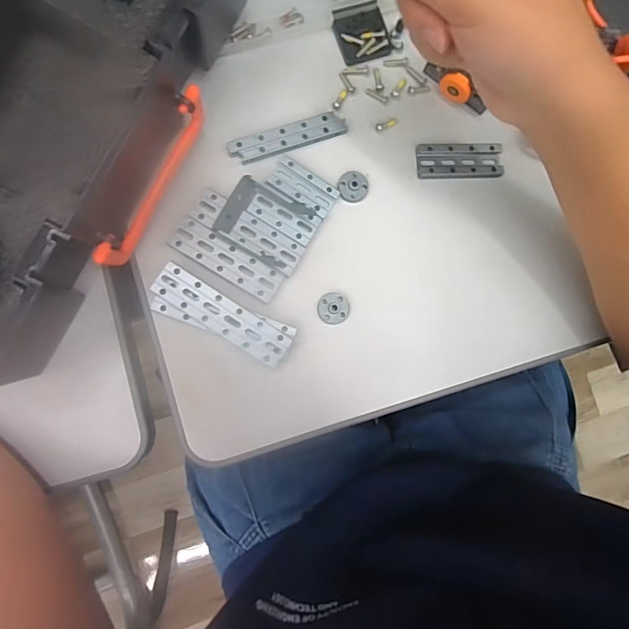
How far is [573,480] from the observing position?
1.608ft

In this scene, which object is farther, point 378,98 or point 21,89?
point 378,98

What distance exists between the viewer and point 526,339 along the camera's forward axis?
33.9cm

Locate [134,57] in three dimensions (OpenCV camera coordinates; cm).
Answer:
(-9.6, -13.8, 24.0)

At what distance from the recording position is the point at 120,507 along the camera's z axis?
0.851 m

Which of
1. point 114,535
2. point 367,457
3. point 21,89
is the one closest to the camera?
point 21,89

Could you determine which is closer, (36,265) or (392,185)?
(36,265)

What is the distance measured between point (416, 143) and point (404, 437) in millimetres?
292

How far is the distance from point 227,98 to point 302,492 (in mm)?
362

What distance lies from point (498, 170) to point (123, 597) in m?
0.931

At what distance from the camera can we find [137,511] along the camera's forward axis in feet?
2.771

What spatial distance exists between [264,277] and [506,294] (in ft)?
0.600

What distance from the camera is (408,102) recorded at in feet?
1.090

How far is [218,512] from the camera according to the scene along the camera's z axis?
46.7 centimetres

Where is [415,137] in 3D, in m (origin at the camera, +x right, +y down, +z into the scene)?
(0.076, -0.132, 0.334)

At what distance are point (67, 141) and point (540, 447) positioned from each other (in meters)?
0.499

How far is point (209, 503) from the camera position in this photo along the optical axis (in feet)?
1.562

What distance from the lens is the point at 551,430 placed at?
0.481 metres

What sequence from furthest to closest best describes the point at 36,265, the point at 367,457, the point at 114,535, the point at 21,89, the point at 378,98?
the point at 114,535 > the point at 367,457 > the point at 378,98 > the point at 21,89 > the point at 36,265

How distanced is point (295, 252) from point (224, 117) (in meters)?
0.107

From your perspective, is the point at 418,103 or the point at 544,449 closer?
the point at 418,103

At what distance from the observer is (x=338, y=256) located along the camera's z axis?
0.321 m

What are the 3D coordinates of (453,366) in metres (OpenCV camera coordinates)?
(0.105, 0.039, 0.339)
